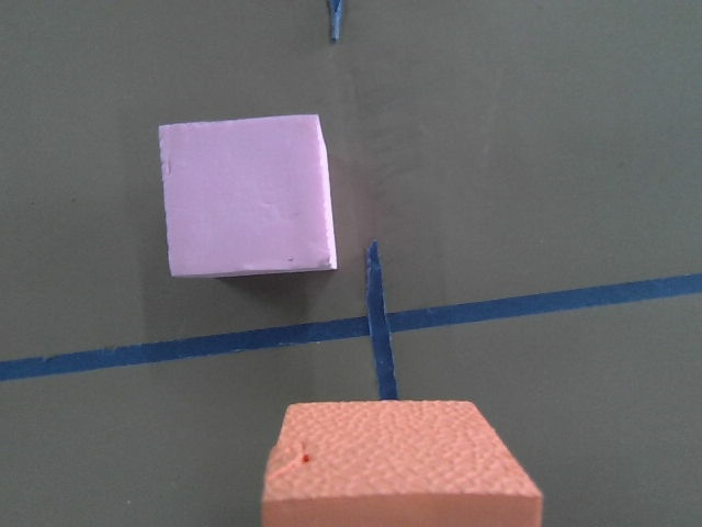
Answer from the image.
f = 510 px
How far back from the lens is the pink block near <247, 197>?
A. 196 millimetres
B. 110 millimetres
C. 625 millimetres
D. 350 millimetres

A. 196 millimetres

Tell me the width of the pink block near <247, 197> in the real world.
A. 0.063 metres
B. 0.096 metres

A. 0.063 metres

